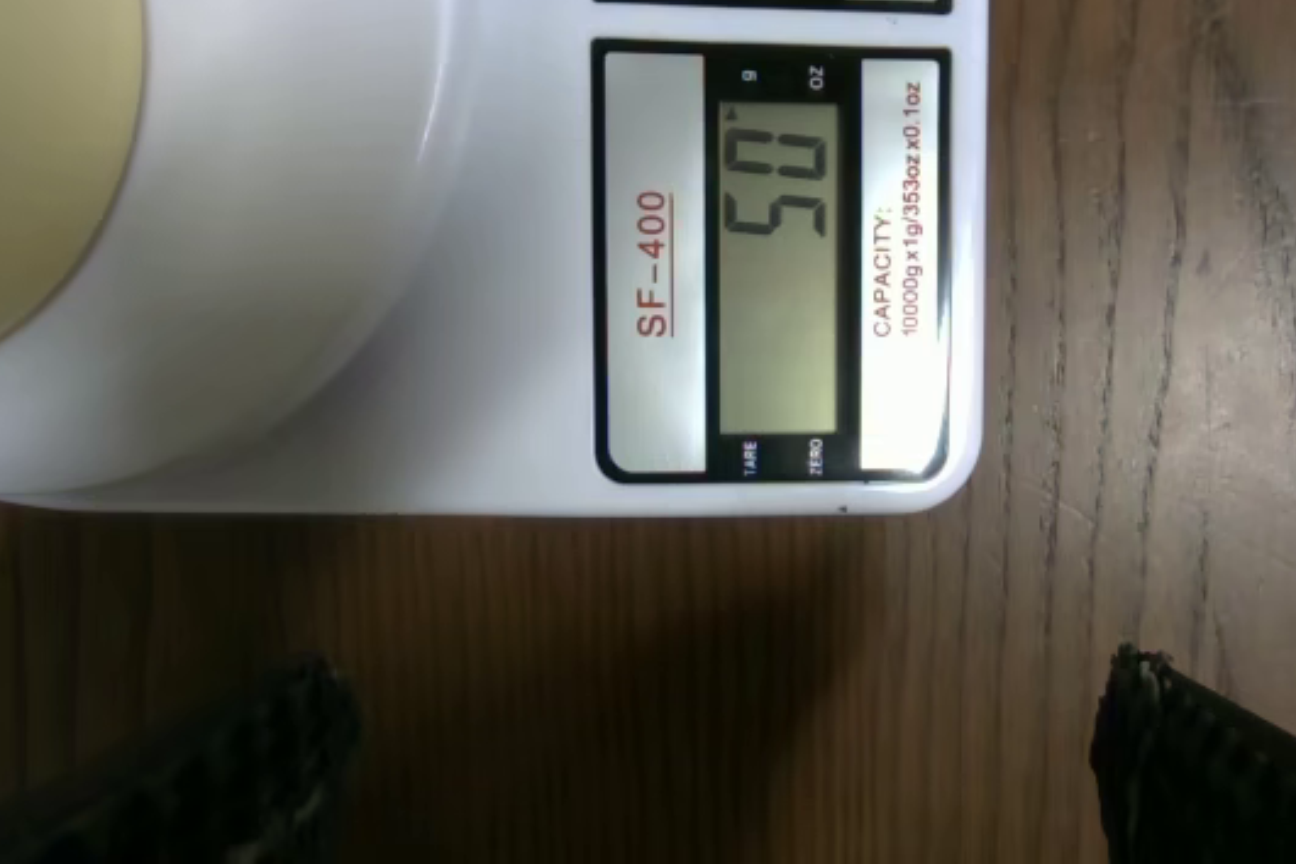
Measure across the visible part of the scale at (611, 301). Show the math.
Real size ≈ 13.1 cm
Edge pixels: (86, 250), (984, 250)
Size in pixels = 984 - 86 = 898 px
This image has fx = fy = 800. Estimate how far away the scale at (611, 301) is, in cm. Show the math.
Depth = focal length · real size / size in pixels = 800 · 13.1 / 898 = 11.7 cm
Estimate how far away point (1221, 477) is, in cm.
14.3
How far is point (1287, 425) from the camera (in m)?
0.141
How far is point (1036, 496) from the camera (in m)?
0.144
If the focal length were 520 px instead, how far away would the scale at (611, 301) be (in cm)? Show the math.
Depth = focal length · real size / size in pixels = 520 · 13.1 / 898 = 7.6 cm
